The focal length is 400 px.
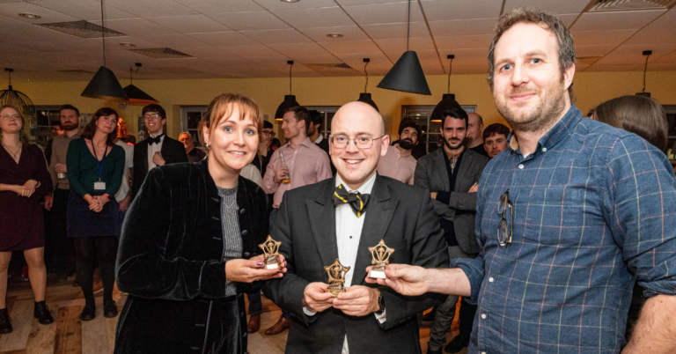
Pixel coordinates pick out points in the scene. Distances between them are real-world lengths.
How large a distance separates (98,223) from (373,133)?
125 inches

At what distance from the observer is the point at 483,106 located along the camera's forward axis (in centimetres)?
828

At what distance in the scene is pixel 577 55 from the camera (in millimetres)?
6332

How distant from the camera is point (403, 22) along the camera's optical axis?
4672 millimetres

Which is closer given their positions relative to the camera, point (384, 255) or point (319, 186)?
point (384, 255)

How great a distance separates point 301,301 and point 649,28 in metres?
5.48

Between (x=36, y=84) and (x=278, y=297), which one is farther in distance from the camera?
(x=36, y=84)

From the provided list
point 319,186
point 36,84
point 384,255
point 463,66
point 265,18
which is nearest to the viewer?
point 384,255

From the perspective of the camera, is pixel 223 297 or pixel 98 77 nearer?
pixel 223 297

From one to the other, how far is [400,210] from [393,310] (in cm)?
37

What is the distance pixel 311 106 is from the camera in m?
9.30

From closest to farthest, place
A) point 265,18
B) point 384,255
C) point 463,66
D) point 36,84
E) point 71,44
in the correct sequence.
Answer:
1. point 384,255
2. point 265,18
3. point 71,44
4. point 463,66
5. point 36,84

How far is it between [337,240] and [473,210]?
1683mm

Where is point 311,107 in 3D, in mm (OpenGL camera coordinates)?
(-623, 1602, -9352)

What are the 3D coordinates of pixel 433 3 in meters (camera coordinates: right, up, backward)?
(0.95, 1.72, -4.00)

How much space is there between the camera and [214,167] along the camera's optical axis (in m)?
1.73

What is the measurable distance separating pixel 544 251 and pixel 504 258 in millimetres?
125

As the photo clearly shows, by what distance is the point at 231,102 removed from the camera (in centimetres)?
168

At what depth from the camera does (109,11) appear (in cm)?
455

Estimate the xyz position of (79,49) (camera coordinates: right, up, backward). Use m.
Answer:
(-4.20, 2.07, -6.55)

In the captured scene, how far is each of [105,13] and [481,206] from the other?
192 inches

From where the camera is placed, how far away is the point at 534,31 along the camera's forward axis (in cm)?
121

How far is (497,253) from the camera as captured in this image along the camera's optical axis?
1.30 m
